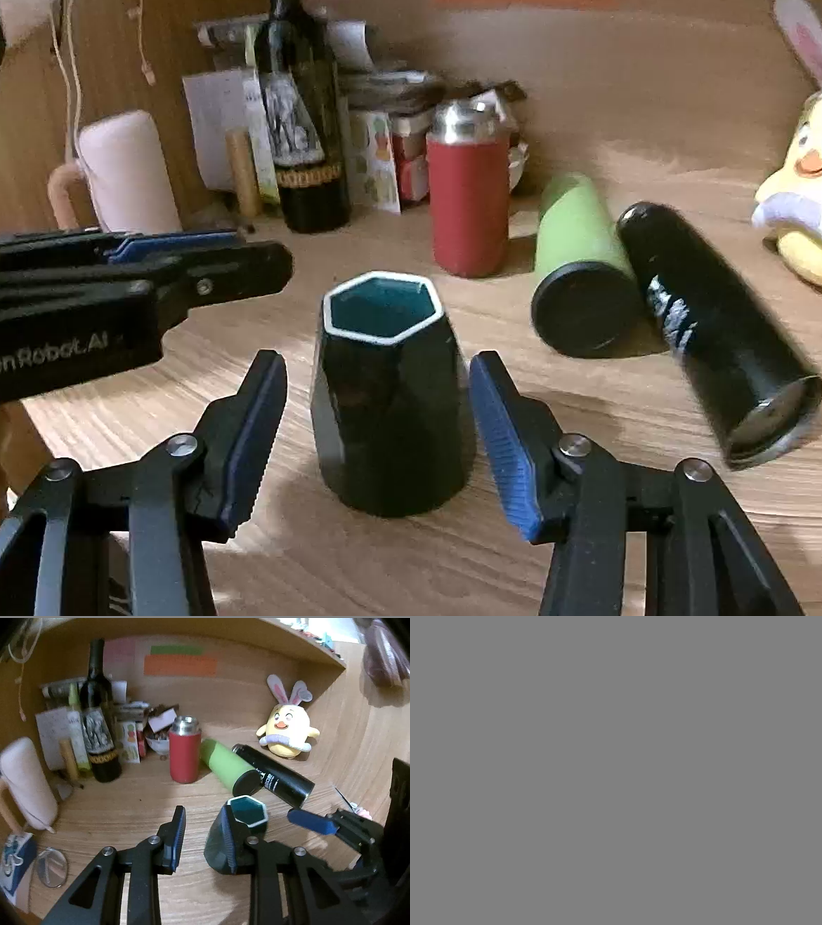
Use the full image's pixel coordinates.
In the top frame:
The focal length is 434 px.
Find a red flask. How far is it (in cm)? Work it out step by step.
Location: (468, 204)
Endpoints: (470, 98), (470, 277)
Apparent size = 277 - 98 = 179 px
Physical size: about 13.5 cm
Depth = focal length * physical size / apparent size = 434 * 13.5 / 179 = 32.7 cm
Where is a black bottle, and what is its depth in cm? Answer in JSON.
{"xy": [714, 330], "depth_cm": 16.4}
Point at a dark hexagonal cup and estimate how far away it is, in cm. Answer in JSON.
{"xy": [391, 407], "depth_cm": 14.1}
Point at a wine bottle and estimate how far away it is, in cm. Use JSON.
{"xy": [303, 119], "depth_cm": 37.9}
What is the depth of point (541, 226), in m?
0.304
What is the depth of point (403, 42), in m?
0.488
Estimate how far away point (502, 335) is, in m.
0.268
